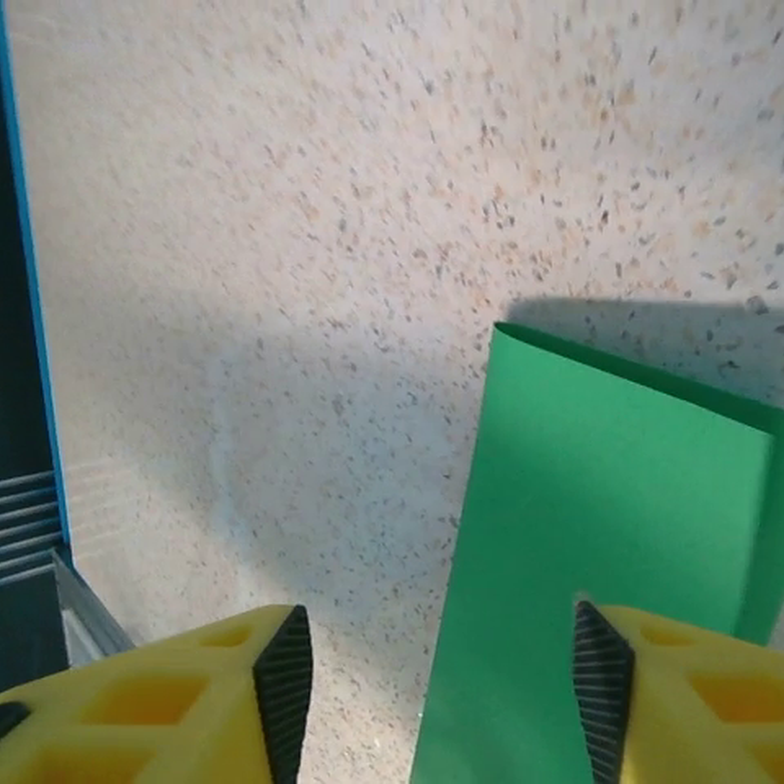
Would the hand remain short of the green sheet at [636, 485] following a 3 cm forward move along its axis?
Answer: Yes.
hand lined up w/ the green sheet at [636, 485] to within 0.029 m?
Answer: No.
